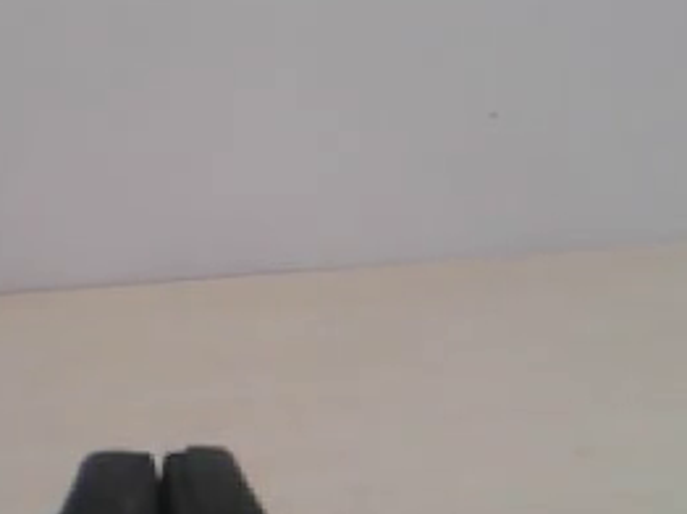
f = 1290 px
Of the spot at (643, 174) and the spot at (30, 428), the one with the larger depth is the spot at (643, 174).
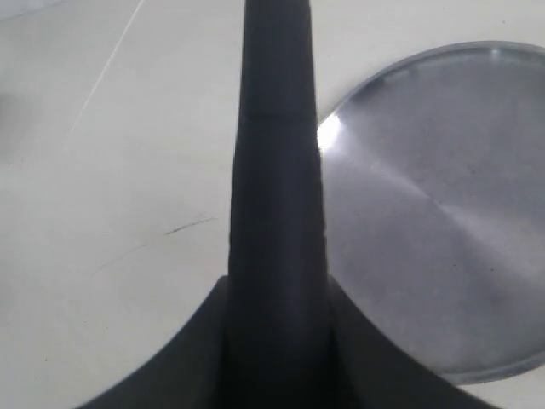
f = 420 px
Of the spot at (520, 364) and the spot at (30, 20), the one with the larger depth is the spot at (30, 20).
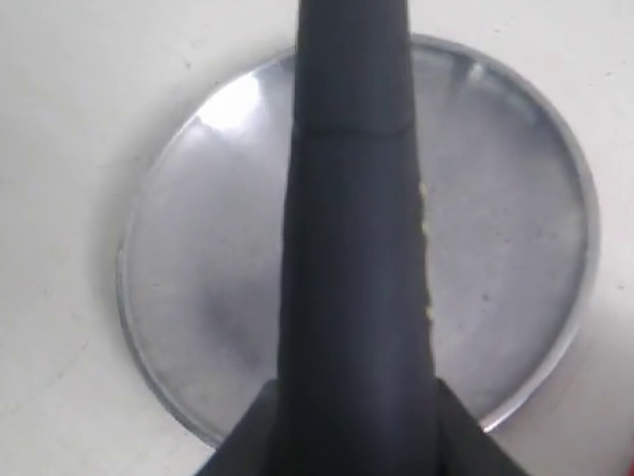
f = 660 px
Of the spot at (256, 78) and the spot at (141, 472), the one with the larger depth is the spot at (256, 78).
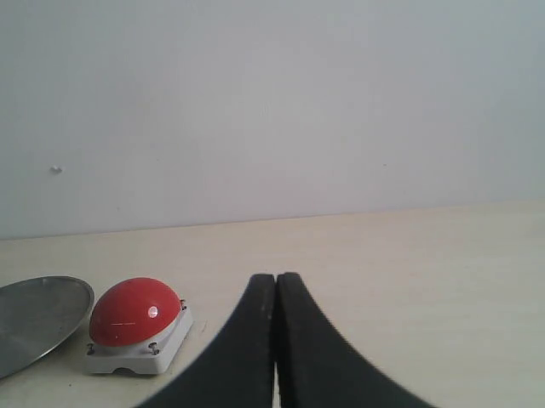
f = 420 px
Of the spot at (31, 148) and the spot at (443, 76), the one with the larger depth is the spot at (31, 148).
